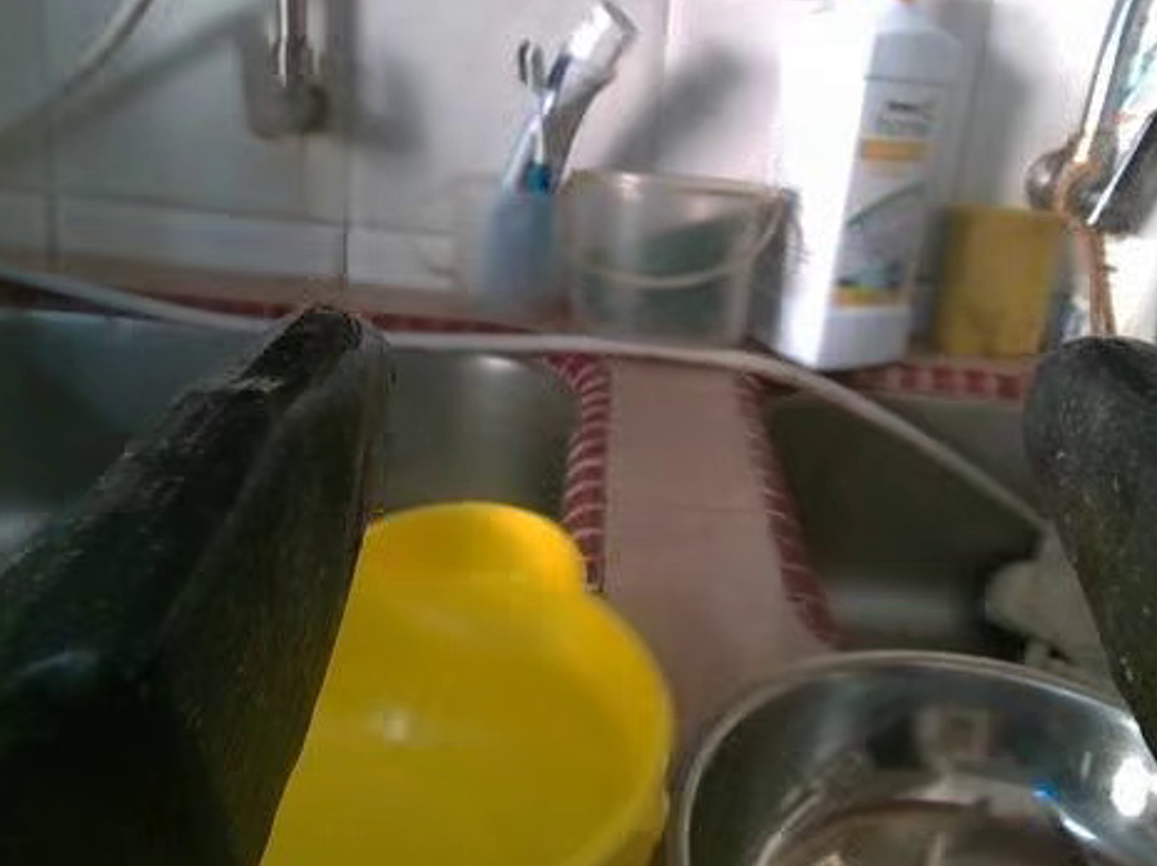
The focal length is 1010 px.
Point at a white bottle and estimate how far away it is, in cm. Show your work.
Location: (867, 65)
Edge pixels: (777, 144), (927, 170)
Span in the image = √((927 − 777)² + (170 − 144)²) = 152 px
Real span ≈ 8.2 cm
Distance = focal length × real span ÷ span in the image = 1010 × 8.2 ÷ 152 = 54.5 cm
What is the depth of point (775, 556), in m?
0.355
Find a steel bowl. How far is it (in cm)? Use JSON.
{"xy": [867, 780], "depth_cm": 22.7}
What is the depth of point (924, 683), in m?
0.241
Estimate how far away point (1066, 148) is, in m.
0.600
